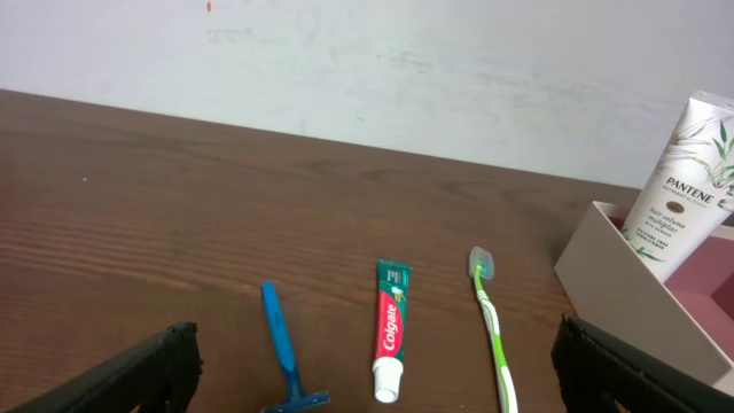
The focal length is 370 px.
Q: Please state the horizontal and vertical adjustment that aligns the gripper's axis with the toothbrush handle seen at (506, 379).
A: 10.2cm right, 16.3cm down
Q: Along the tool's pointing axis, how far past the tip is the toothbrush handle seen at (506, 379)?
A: 12.0cm
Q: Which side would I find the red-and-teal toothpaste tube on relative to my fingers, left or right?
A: Right
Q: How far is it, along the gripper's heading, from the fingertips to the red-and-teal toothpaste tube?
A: 21.9cm
